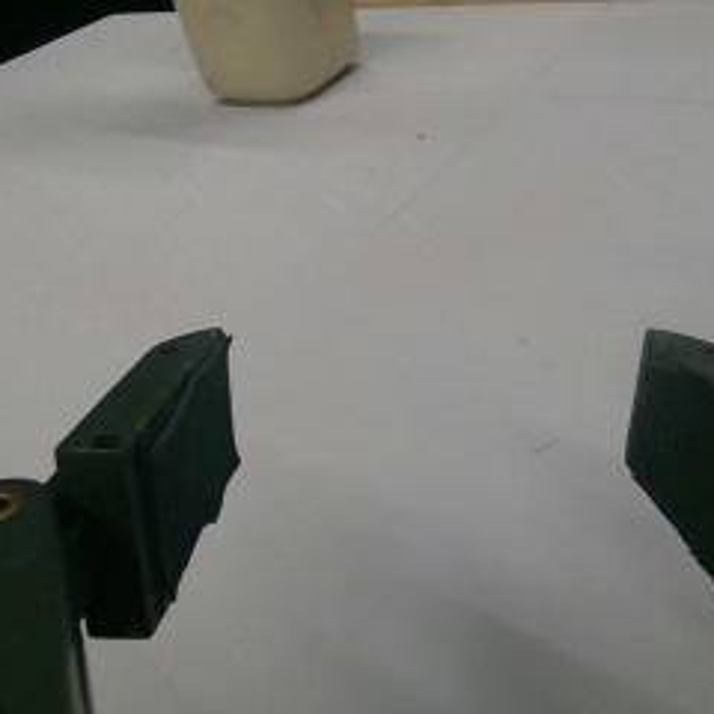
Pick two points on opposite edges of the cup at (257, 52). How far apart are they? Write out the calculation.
Physical size ≈ 9.6 cm
Edges: (191, 52), (358, 52)
Size in pixels = 358 - 191 = 167 px
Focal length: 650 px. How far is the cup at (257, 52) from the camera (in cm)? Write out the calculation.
Depth = focal length × physical size / size in pixels = 650 × 9.6 / 167 = 37.4 cm
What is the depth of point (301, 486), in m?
0.164
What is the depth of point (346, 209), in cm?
26.6
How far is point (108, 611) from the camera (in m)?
0.071
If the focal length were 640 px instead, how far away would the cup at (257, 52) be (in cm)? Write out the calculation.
Depth = focal length × physical size / size in pixels = 640 × 9.6 / 167 = 36.8 cm
